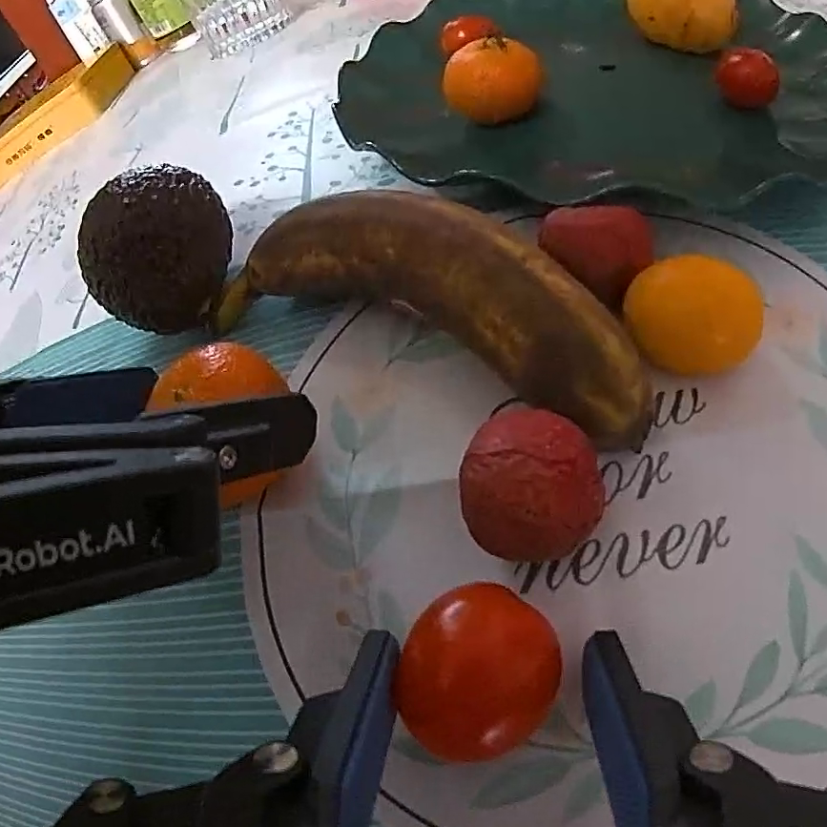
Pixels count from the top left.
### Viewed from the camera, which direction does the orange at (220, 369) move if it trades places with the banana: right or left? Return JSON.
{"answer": "right"}

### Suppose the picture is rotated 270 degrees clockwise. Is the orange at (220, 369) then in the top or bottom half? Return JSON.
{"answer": "bottom"}

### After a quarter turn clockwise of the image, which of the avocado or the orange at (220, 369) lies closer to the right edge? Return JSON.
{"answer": "the avocado"}

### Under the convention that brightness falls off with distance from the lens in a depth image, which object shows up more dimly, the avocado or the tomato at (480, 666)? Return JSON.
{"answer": "the avocado"}

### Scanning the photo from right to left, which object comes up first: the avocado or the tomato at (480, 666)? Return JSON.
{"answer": "the tomato"}

